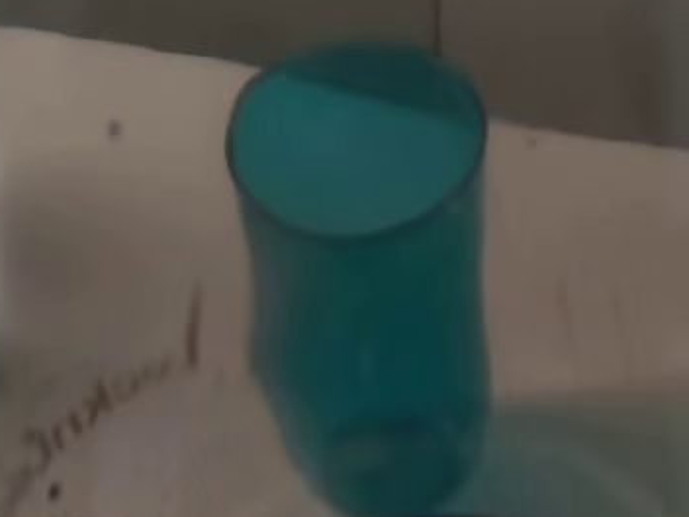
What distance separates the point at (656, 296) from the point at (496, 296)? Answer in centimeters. approximately 5.3 centimeters
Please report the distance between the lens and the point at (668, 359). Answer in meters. approximately 0.370 meters
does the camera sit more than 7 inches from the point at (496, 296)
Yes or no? yes
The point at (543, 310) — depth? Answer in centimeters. approximately 38.4 centimeters
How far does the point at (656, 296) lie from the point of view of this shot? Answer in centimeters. approximately 38.6 centimeters
